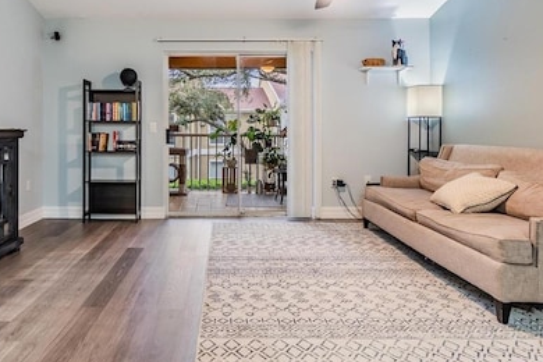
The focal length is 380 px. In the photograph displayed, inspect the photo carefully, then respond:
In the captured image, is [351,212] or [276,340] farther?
[351,212]

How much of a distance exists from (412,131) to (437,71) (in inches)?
30.7

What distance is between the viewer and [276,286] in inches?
107

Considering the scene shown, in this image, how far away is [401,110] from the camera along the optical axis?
16.5ft

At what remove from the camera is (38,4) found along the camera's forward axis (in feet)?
13.2

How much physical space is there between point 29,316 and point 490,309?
2639 mm

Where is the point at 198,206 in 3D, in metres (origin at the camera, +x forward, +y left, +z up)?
(5.71, 1.13, -0.37)

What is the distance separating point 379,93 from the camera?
16.3 feet

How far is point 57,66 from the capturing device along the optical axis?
4426 mm

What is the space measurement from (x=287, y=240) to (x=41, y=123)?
3.34 metres

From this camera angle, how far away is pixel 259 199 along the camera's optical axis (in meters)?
6.33

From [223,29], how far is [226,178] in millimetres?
3039

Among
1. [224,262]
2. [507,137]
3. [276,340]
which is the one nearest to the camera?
[276,340]

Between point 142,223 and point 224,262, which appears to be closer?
point 224,262

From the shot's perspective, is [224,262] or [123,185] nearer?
[224,262]

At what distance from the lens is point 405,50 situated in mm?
4951

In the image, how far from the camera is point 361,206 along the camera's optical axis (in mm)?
4788

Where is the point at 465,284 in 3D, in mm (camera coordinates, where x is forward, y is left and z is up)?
(2878, -1291, -683)

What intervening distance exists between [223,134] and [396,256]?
12.7ft

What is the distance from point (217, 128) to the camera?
21.6 ft

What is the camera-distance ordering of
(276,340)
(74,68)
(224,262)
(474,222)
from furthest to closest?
(74,68) → (224,262) → (474,222) → (276,340)

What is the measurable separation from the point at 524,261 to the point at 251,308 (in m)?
1.47

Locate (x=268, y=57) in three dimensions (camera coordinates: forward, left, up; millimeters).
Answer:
(5290, 71, 1758)
